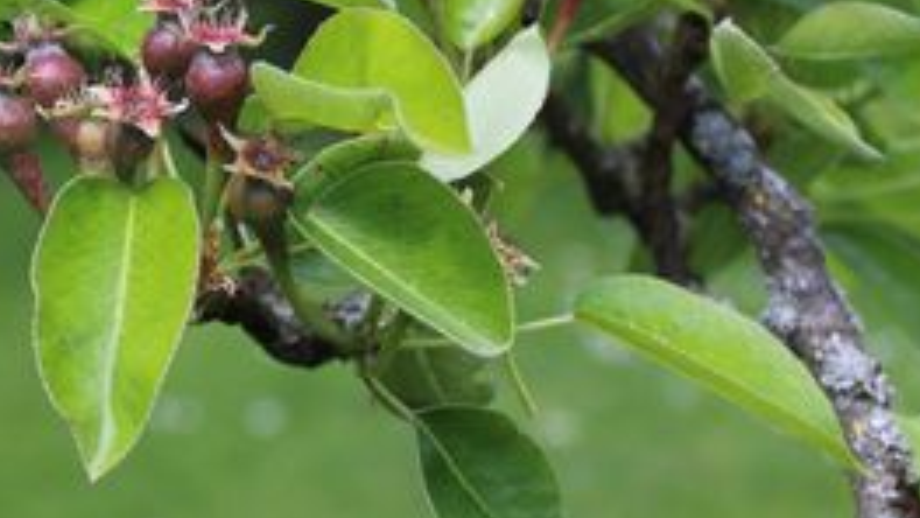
**Give me the depth of point (404, 106). Reply in plain English.**
Along the camera's viewing axis, point (404, 106) is 27.0 inches out.

**Less than 12 inches from the camera: is that where the cluster of unripe pear at pixel (117, 92) is? Reply YES or NO.**
NO

**What's the camera depth reading for the thin branch at pixel (278, 320)? Reply in plain English.**
From the lens, the thin branch at pixel (278, 320) is about 29.3 inches away.

**point (743, 176) or the green leaf at pixel (113, 306) nearer to camera
Reply in plain English.**
Between the green leaf at pixel (113, 306) and point (743, 176), the nearer to the camera turns out to be the green leaf at pixel (113, 306).

**What's the length of the vector from the green leaf at pixel (113, 306) to the cluster of unripe pear at pixel (117, 92)? Reply in plain English.**
The 3D distance between the green leaf at pixel (113, 306) and the cluster of unripe pear at pixel (117, 92) comes to 2.0 inches.

**Tell me the distance from the viewpoint to point (536, 516). Reply in plain English.**
The camera is separated from point (536, 516) by 29.2 inches.

**camera to point (897, 509) distance pls
Reply in plain English.**
The distance from the camera to point (897, 509) is 28.4 inches.

